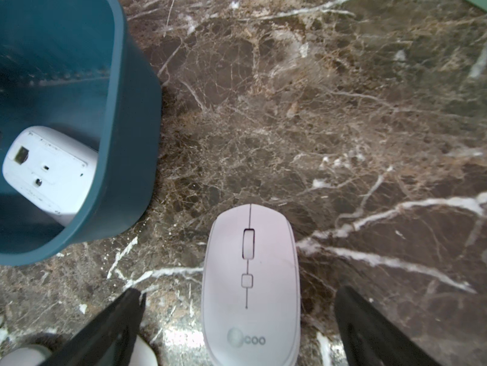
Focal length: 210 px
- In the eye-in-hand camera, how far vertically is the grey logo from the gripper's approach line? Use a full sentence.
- In end-effector coordinates, the vertical delta from the gripper's pointing axis to the grey logo is 31 mm down.
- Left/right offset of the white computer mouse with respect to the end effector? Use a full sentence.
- Laterally, the white computer mouse lies away from the gripper tips by 8 mm to the right.
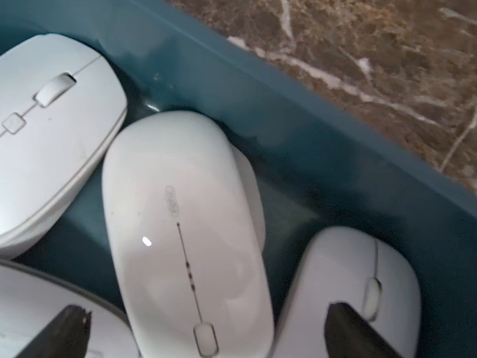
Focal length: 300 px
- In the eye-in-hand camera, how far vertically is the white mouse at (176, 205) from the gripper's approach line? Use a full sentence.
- In end-effector coordinates, the vertical delta from the gripper's pointing axis to the white mouse at (176, 205) is 20 mm up.
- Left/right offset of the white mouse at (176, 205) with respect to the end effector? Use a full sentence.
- Laterally, the white mouse at (176, 205) lies away from the gripper tips by 10 mm to the left.
